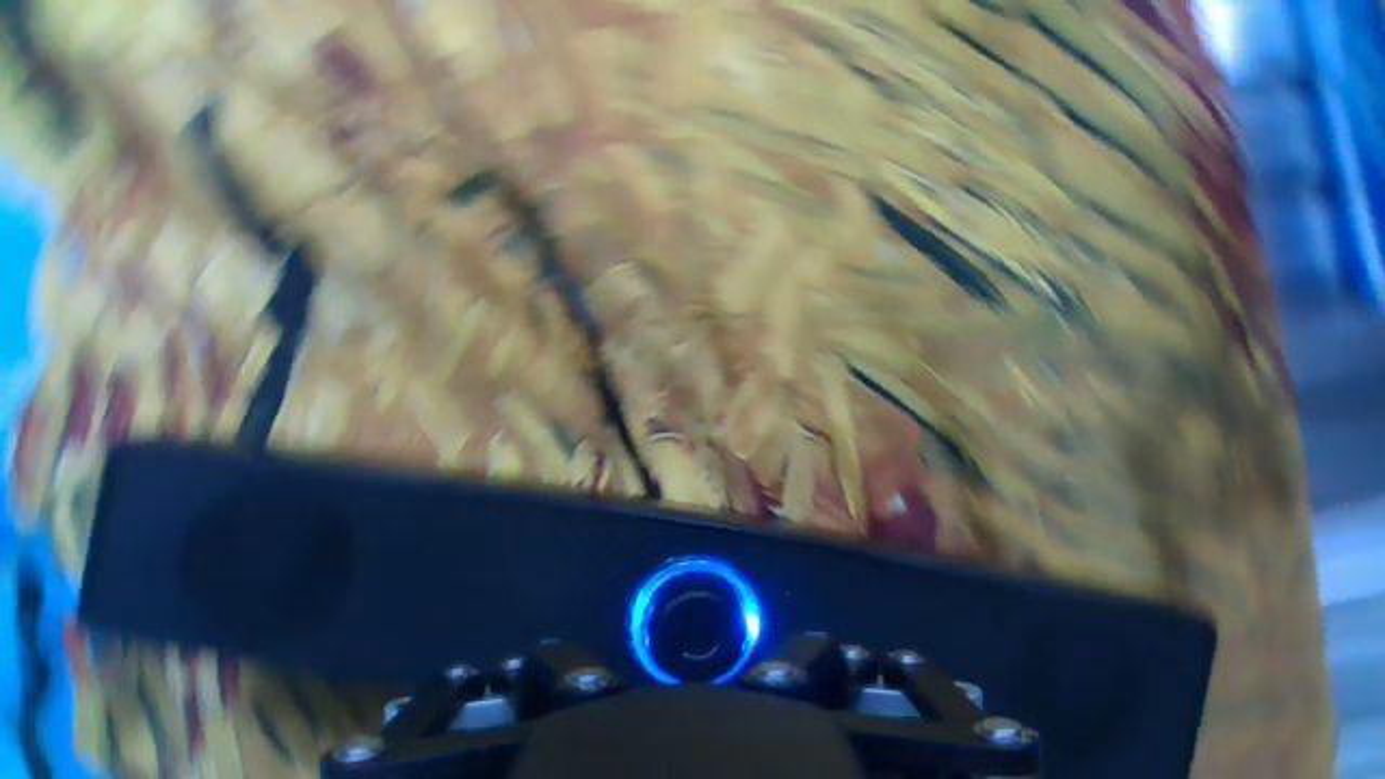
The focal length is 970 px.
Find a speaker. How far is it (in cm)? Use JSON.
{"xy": [358, 574], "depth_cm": 25.8}
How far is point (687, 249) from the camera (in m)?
0.332
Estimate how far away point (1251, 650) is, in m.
0.359
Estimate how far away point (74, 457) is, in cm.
29.6
